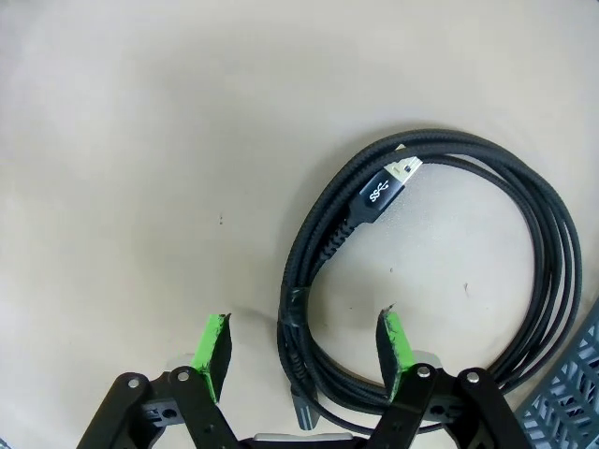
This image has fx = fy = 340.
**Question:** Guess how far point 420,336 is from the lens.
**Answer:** ~6.7 in

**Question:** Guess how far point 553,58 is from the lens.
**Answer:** ~4.9 in

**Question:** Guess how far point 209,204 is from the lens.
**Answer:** ~5.9 in

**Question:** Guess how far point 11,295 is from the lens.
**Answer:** ~6.5 in

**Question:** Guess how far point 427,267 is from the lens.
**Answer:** ~6.2 in

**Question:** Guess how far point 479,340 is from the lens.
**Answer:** ~6.8 in

